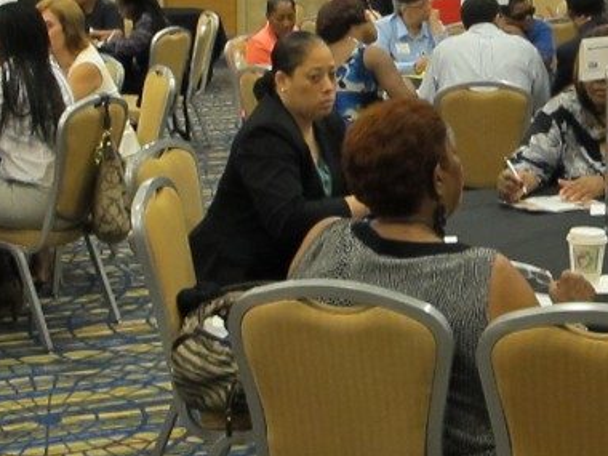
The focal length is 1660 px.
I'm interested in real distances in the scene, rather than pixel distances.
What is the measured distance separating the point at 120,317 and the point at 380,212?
3630 millimetres

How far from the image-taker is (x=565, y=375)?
2705mm

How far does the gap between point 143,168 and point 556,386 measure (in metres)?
2.02

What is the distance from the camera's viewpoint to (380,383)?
2.93 meters

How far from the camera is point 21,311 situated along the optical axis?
6.79 metres

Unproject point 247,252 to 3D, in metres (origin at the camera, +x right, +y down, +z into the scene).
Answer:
(-0.15, 0.06, 4.42)

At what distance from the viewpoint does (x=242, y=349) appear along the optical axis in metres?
3.05

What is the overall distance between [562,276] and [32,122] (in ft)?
10.7

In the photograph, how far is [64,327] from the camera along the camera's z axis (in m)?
6.60

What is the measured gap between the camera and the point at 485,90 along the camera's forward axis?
6.74m

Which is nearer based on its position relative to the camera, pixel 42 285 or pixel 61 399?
pixel 61 399

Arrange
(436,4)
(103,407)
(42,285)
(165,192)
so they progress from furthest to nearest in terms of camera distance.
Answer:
(436,4) → (42,285) → (103,407) → (165,192)

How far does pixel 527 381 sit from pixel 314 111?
6.58 feet

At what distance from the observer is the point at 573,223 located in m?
4.38

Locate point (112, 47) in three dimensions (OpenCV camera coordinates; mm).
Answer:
(-1283, -1216, 11306)

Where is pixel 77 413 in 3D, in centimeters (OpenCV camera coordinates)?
(-73, 60, 545)

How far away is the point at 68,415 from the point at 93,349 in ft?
2.73

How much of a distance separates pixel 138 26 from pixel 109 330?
538 cm

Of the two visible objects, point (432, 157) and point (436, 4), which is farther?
point (436, 4)

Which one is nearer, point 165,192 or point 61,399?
point 165,192

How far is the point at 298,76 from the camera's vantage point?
4.54m

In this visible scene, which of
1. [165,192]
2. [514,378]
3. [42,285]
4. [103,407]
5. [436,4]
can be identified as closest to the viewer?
[514,378]

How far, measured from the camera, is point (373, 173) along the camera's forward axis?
10.5 feet
